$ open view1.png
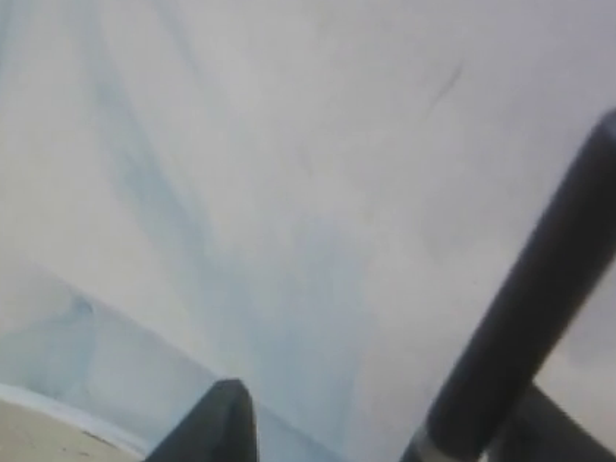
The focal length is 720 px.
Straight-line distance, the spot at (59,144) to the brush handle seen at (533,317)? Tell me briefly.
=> That's roughly 14.4 centimetres.
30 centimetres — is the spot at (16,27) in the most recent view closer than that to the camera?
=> Yes
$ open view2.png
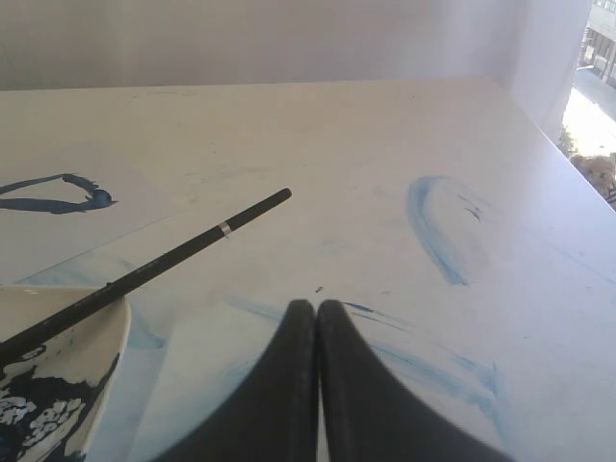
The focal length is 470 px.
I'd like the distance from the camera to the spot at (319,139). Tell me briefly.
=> About 55.6 centimetres.
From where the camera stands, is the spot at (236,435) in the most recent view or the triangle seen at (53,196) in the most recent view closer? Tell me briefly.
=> The spot at (236,435) in the most recent view is nearer.
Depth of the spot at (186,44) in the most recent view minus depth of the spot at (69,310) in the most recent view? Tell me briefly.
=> It's 43.1 centimetres farther away.
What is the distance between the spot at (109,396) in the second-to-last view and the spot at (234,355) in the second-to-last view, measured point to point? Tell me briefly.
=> 6.7 centimetres or so.
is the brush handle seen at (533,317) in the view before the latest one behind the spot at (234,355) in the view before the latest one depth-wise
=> No
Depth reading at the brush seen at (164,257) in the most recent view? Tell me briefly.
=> Approximately 32.6 centimetres.
